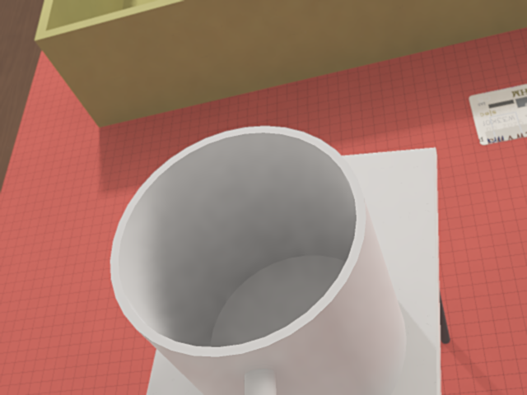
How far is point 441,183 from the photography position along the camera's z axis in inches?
22.08

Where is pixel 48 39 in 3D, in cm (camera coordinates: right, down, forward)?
(-18.9, -13.9, 62.7)

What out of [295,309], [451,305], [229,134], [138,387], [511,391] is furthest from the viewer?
[138,387]

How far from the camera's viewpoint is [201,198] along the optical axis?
0.282 meters

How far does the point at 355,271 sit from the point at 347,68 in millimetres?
470

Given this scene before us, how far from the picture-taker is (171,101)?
69.2 centimetres

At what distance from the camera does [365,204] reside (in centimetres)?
22.9

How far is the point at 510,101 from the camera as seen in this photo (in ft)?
1.921

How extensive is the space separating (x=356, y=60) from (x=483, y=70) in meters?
0.113

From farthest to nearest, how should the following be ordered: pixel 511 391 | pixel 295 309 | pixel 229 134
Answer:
pixel 511 391 > pixel 295 309 > pixel 229 134

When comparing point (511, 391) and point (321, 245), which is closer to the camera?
point (321, 245)

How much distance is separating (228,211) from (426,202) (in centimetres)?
9.8

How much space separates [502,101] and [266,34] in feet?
0.685

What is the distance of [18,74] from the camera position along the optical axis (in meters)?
2.110

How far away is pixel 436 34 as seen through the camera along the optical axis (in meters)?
0.632

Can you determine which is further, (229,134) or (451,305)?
(451,305)

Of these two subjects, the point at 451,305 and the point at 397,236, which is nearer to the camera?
the point at 397,236

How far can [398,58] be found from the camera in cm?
65.2

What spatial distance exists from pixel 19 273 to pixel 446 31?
0.437 meters

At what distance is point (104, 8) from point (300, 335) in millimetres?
635

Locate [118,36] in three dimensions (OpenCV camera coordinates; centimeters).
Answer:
(-12.8, -14.1, 62.6)

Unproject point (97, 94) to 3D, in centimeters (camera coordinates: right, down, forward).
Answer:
(-15.9, -9.9, 68.2)

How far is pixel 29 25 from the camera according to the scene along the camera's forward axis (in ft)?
7.363
